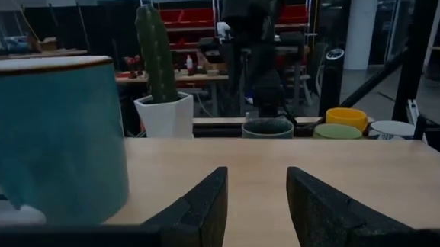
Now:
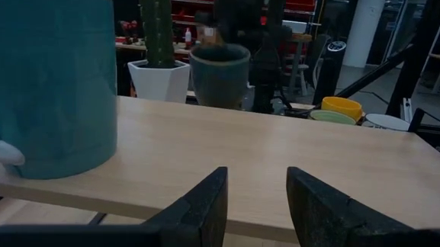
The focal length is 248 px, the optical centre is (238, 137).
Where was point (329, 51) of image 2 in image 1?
[328, 60]
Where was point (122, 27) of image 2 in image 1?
[126, 62]
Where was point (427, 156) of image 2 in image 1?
[436, 164]
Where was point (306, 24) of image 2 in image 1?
[302, 36]
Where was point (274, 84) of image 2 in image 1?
[277, 102]
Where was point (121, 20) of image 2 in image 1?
[125, 56]
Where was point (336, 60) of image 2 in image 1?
[337, 67]
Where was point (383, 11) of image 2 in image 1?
[377, 12]
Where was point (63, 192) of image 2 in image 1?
hidden
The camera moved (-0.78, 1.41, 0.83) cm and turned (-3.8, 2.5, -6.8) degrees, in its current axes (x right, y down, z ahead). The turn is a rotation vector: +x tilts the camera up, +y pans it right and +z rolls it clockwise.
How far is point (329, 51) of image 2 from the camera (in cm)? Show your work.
Match in image 1: (328, 60)
Lens distortion: small
With the camera's turn undone = (328, 60) rotated by (3.8, -2.5, 6.8) degrees = (327, 54)
Parallax in y = 54 - 51 = 3 px, too small to triangulate
Depth ≈ 160.0 cm
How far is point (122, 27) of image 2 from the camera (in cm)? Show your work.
Match in image 1: (126, 62)
Lens distortion: small
With the camera's turn undone = (126, 62) rotated by (3.8, -2.5, 6.8) degrees = (121, 28)
Parallax in x = 121 - 122 = -1 px, too small to triangulate
Depth ≈ 261.1 cm
